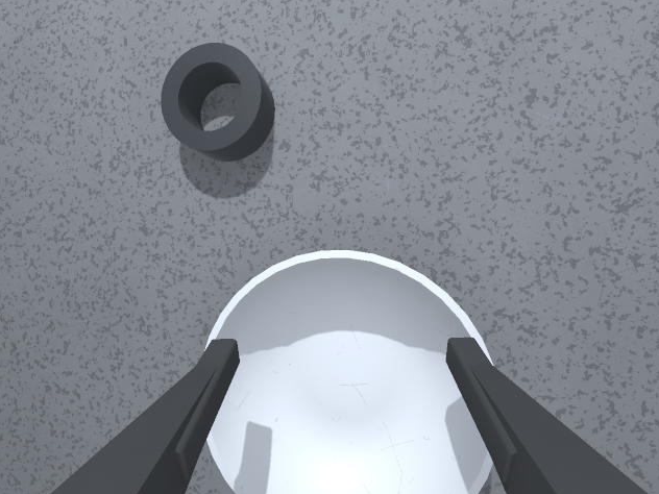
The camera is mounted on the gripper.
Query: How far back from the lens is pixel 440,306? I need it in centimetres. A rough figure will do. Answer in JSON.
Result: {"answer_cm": 12}
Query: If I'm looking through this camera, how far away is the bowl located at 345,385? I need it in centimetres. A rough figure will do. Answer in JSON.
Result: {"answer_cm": 15}
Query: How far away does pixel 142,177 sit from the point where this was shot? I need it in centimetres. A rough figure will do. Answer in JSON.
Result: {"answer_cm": 18}
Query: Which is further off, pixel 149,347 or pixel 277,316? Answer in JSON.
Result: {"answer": "pixel 149,347"}
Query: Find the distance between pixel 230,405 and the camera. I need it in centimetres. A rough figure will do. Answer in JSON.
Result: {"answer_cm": 14}
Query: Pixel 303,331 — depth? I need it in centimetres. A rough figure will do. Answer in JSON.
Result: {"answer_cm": 16}
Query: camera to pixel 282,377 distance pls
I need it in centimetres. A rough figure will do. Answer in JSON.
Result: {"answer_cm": 16}
